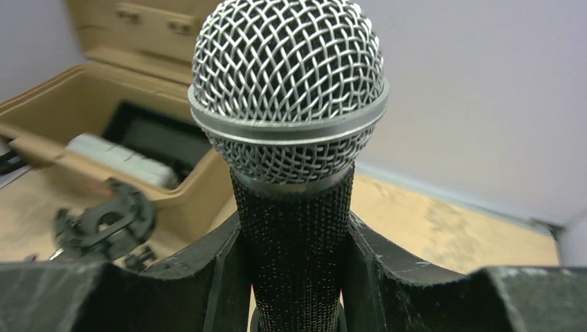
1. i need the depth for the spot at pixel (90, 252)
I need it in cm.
~33 centimetres.
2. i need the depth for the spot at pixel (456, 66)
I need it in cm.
~49 centimetres.
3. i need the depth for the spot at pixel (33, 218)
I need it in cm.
~60 centimetres.
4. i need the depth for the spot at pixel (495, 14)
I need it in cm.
~42 centimetres.
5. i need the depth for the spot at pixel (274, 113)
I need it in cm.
~6 centimetres.
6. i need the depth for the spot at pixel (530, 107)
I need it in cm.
~49 centimetres.
